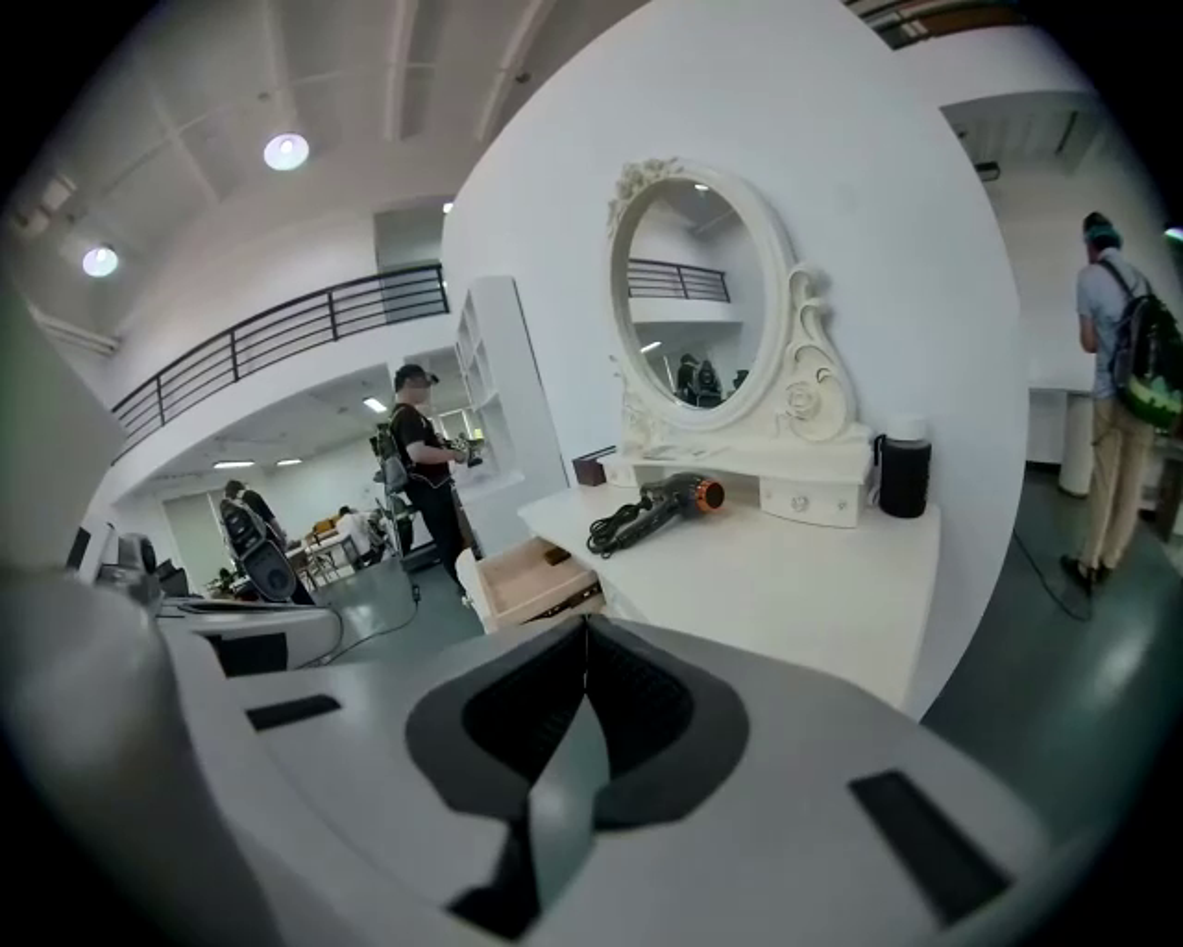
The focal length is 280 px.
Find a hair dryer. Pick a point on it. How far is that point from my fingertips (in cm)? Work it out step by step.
Where the fingertips would meet: pixel (573, 609), depth ≈ 10.7 cm
Hair dryer: pixel (675, 498), depth ≈ 50.9 cm
Ahead = object depth - fingertip depth = 50.9 - 10.7 = 40.2 cm
Right of the fingertips ≈ 16.6 cm
Down from the fingertips ≈ -1.5 cm
Total distance = sqrt(ahead^2 + right^2 + down^2) = sqrt(40.2^2 + 16.6^2 + (-1.5)^2) = 43.5 cm
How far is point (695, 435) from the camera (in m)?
0.681
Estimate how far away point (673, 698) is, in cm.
6.3
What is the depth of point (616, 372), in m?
0.873
